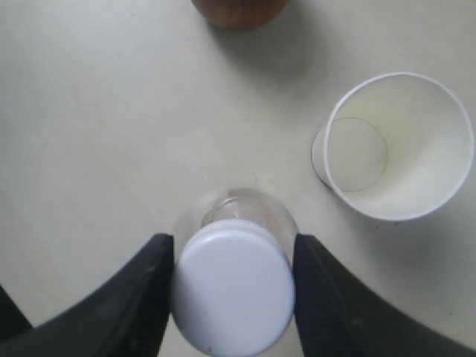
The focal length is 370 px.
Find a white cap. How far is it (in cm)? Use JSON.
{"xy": [222, 304], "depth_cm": 7.7}
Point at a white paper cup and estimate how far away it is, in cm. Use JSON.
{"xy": [394, 146], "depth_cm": 25.3}
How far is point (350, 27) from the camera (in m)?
0.266
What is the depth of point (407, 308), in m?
0.260
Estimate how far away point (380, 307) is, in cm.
7.7
